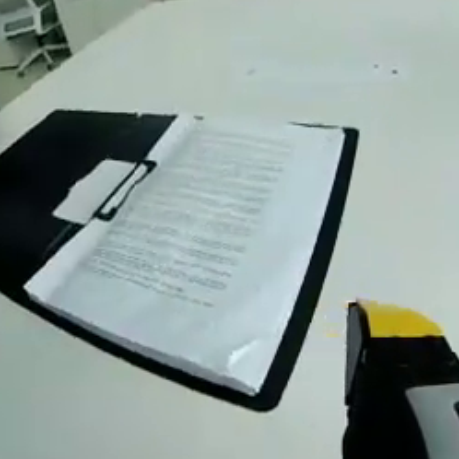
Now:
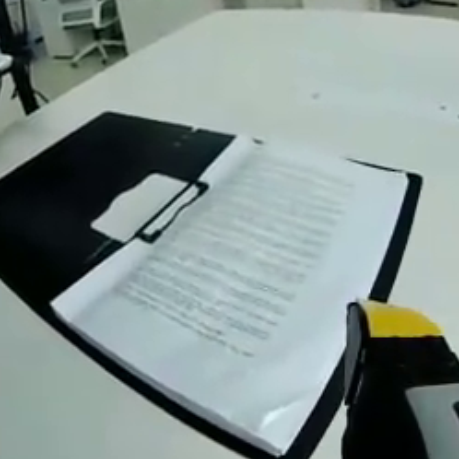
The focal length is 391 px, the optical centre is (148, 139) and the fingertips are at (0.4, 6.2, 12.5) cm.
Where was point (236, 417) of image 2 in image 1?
[204, 360]
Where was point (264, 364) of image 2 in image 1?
[224, 311]
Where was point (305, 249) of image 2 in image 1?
[250, 206]
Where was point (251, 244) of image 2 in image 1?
[200, 208]
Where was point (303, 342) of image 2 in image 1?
[258, 288]
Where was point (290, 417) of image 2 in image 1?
[255, 355]
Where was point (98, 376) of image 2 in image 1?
[73, 345]
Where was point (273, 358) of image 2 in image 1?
[232, 305]
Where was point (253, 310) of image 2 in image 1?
[208, 265]
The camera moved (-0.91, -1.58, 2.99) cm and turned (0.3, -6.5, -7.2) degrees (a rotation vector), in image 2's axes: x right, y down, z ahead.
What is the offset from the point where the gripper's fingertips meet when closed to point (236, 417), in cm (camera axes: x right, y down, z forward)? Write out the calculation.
In image 1: (204, 360)
Lens distortion: too large to triangulate
Estimated depth ≈ 18.7 cm
Right of the camera ≈ 5.3 cm
Down from the camera ≈ 16.7 cm
Offset = (right, down, depth) - fingertips = (5.3, 16.7, 18.7) - (0.4, 6.2, 12.5) = (4.9, 10.5, 6.2) cm
Is that point where the fingertips would close? no
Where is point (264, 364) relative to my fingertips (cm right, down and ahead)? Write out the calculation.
In image 1: (224, 311)
Lens distortion: too large to triangulate
Estimated depth ≈ 21.6 cm
Right of the camera ≈ 7.5 cm
Down from the camera ≈ 14.6 cm
Offset = (right, down, depth) - fingertips = (7.5, 14.6, 21.6) - (0.4, 6.2, 12.5) = (7.1, 8.4, 9.1) cm
Is that point where the fingertips would close? no
